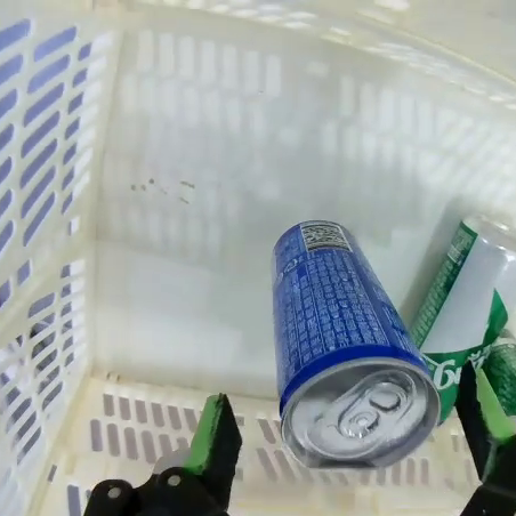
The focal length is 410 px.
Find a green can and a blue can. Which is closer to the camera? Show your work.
Green can: pixel (473, 307), depth ≈ 21.0 cm
Blue can: pixel (344, 341), depth ≈ 12.3 cm
Comparison: 12.3 < 21.0
Closer to the camera: blue can
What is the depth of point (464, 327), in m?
0.215
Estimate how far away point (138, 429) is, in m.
0.235
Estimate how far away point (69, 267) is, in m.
0.193
